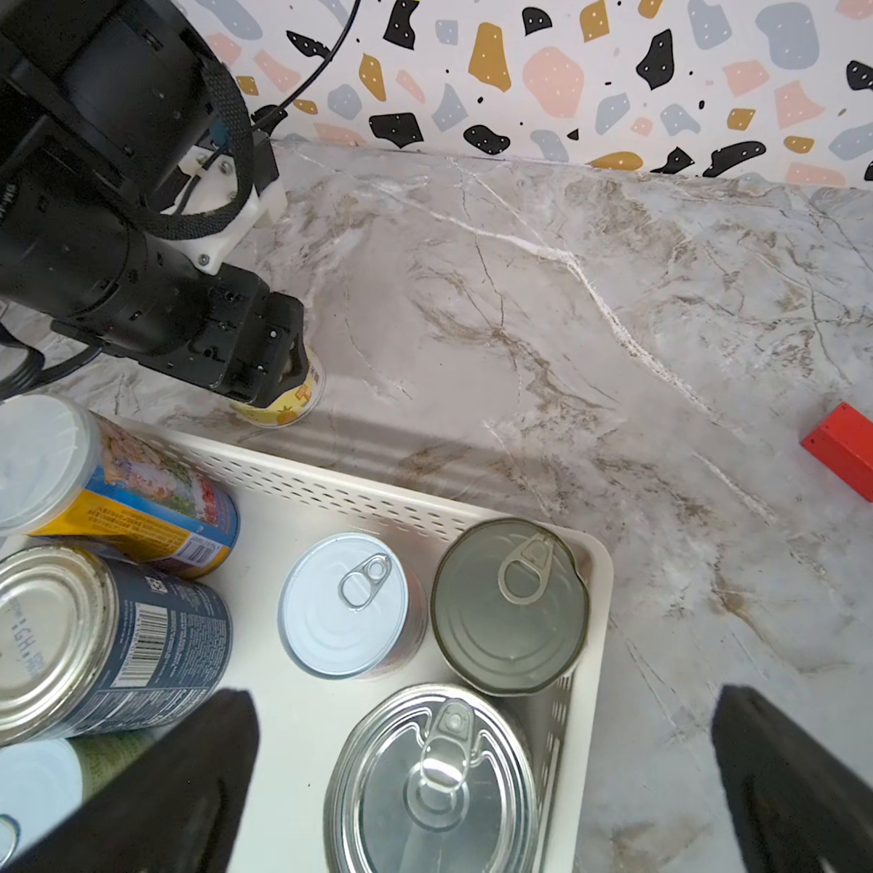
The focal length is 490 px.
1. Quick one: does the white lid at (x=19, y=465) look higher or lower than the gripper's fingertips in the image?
higher
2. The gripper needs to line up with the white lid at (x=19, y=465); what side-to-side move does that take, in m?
0.222 to the left
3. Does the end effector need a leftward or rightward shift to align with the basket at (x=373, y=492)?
left
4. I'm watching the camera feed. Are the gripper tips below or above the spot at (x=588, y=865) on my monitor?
above
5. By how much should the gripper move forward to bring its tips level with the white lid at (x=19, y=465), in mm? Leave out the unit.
135
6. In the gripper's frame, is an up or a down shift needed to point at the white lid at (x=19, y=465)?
down
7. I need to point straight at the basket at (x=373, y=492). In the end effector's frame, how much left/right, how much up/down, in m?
0.068 to the left / 0.067 down
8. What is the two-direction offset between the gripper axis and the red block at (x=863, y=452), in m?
0.249 to the right / 0.070 down
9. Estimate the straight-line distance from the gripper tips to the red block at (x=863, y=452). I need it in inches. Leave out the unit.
13.6
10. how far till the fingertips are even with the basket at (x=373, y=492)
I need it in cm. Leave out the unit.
17.5
